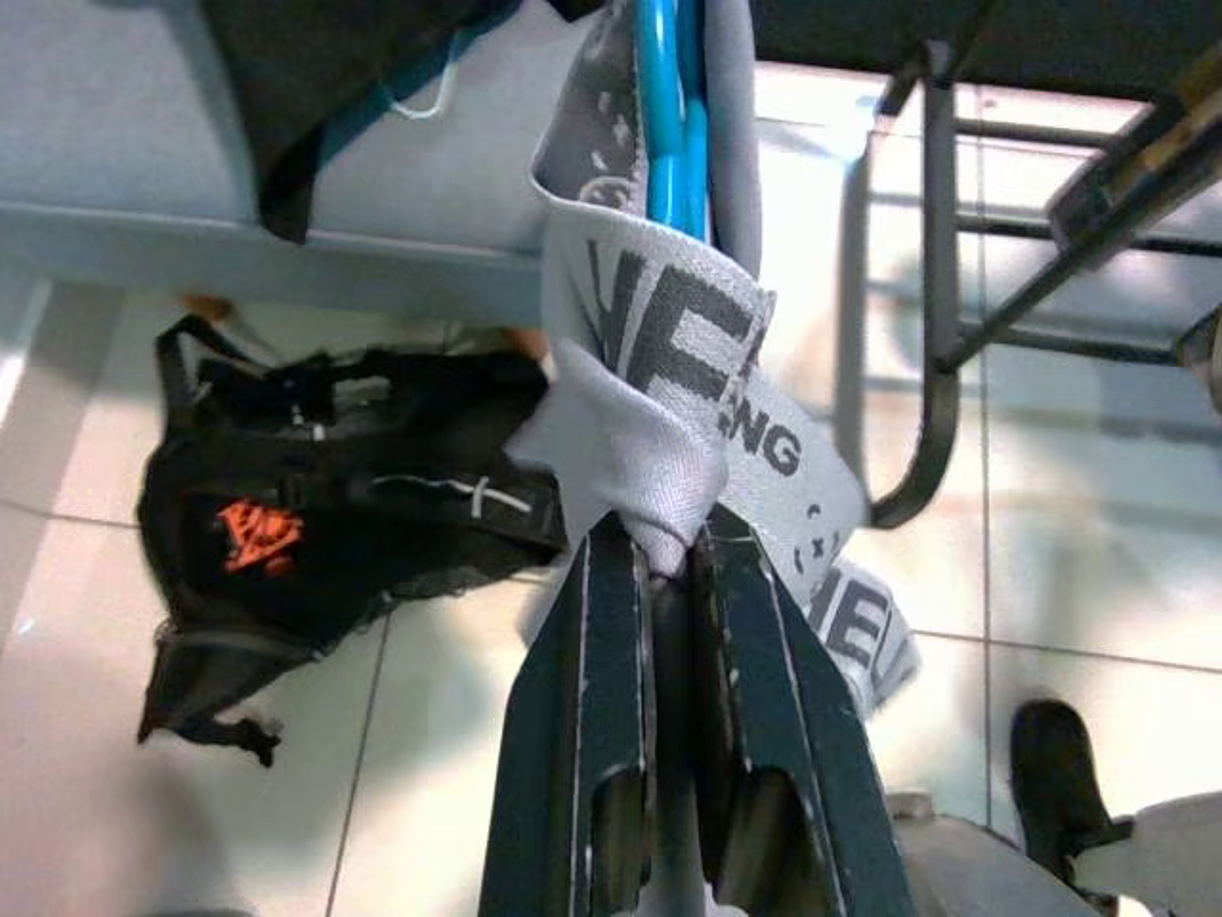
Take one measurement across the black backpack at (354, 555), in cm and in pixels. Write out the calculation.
True size: about 35.4 cm
Opposite edges: (141, 531), (511, 573)
Size in pixels = sqrt((511 - 141)^2 + (573 - 531)^2) = 372 px
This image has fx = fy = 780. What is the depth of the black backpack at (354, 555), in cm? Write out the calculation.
Depth = focal length * true size / size in pixels = 780 * 35.4 / 372 = 74.2 cm
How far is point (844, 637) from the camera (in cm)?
16.5
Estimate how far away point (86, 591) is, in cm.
80.0
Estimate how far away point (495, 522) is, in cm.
72.6
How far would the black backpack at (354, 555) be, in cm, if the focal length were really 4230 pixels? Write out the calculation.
Depth = focal length * true size / size in pixels = 4230 * 35.4 / 372 = 402.5 cm
